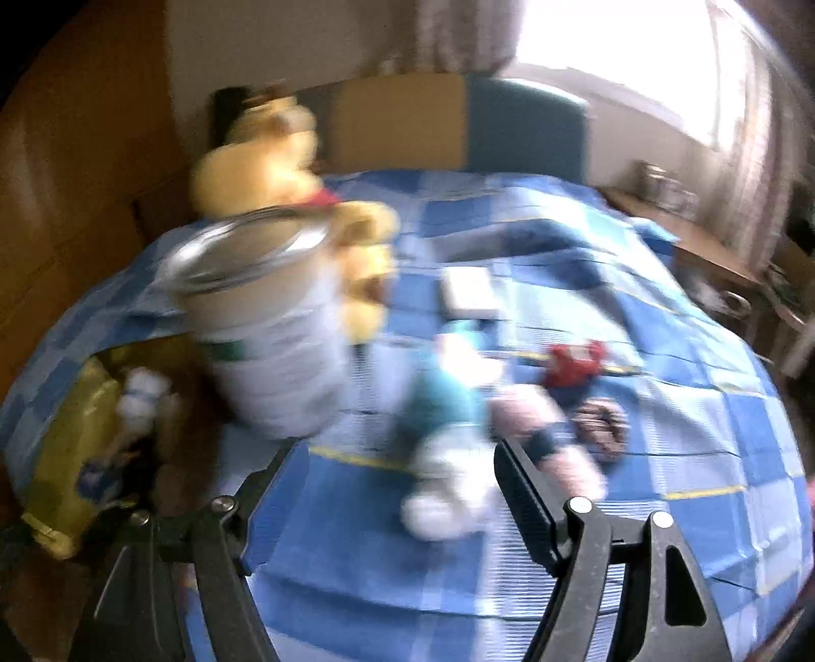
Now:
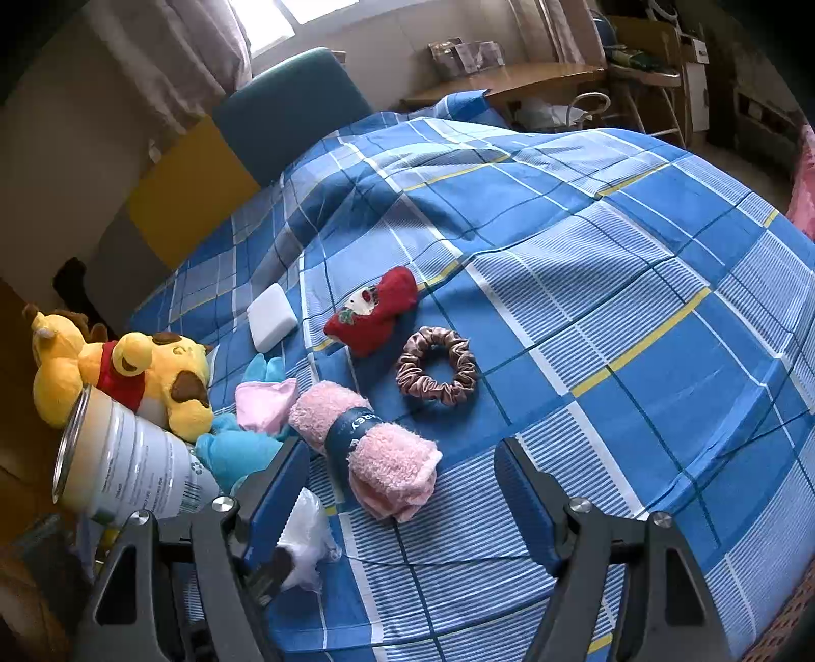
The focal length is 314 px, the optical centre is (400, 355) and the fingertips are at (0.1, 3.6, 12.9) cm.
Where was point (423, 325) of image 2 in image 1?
[603, 394]
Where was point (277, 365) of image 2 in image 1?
[478, 340]
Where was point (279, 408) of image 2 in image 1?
[487, 380]
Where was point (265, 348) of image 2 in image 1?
[458, 314]
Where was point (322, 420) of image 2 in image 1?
[536, 416]
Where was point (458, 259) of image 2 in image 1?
[634, 367]
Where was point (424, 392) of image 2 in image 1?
[596, 442]
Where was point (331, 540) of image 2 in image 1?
[492, 512]
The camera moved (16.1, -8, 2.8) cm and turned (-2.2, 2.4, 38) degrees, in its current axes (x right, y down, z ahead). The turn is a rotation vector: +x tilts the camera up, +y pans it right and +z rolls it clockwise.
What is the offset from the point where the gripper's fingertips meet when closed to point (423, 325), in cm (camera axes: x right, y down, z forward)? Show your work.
Match in image 1: (603, 394)
Lens distortion: too large to triangulate
Estimated depth: about 26.6 cm
Right of the camera = (x - centre x) * depth / focal length = (423 - 400) * 26.6 / 314 = 1.9 cm
Down from the camera = (y - centre y) * depth / focal length = (325 - 355) * 26.6 / 314 = -2.5 cm
From the fingertips = (right, down, depth) - fingertips = (1.9, -2.5, 26.6) - (0.1, 3.6, 12.9) = (1.8, -6.1, 13.7) cm
Is that point where the fingertips would close? no
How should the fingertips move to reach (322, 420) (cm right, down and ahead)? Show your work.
Match in image 1: (536, 416)
Lens distortion: too large to triangulate
Estimated depth: about 20.8 cm
Right of the camera: about -5.4 cm
Down from the camera: about 4.5 cm
From the fingertips = (right, down, depth) - fingertips = (-5.4, 4.5, 20.8) - (0.1, 3.6, 12.9) = (-5.5, 0.9, 7.9) cm
Is that point where the fingertips would close? no
